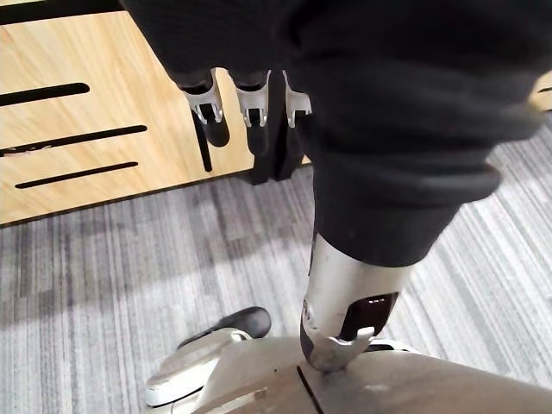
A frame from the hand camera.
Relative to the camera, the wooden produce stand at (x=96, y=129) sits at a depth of 35.5 cm.
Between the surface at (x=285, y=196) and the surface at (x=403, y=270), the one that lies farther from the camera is the surface at (x=285, y=196).
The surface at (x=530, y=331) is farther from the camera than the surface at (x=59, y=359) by 12.1 cm.
